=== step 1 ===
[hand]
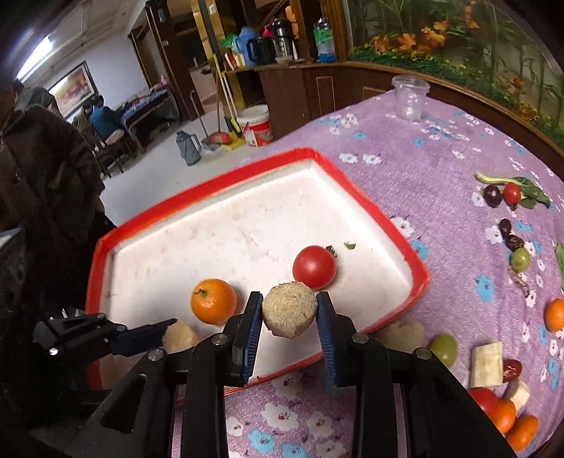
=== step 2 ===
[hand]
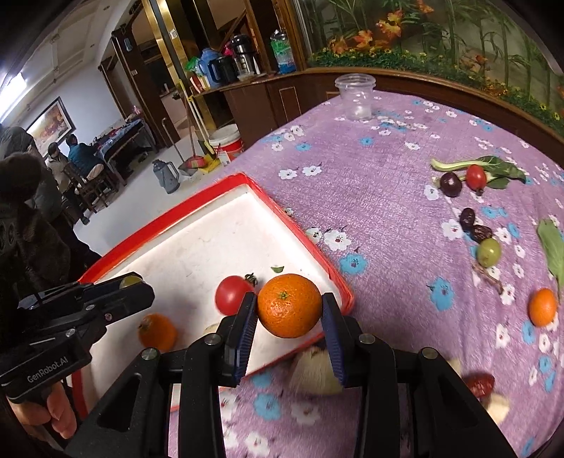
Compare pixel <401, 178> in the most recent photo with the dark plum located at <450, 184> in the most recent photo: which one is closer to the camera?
The dark plum located at <450, 184> in the most recent photo.
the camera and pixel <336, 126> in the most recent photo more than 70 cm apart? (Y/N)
N.
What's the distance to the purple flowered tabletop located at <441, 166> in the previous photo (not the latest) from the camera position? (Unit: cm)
About 24 cm.
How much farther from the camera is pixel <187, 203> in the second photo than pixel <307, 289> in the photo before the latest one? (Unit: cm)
12 cm.
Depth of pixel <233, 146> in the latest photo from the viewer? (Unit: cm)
About 167 cm.
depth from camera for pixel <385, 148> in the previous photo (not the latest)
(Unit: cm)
About 27 cm.
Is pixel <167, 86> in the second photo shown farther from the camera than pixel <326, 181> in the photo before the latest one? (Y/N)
Y.
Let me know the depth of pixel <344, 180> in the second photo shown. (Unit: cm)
About 24 cm.
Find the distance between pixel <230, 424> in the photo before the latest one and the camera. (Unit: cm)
About 11 cm.
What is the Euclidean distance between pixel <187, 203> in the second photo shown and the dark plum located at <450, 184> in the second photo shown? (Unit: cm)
About 31 cm.
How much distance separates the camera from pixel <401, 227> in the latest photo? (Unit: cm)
About 19 cm.
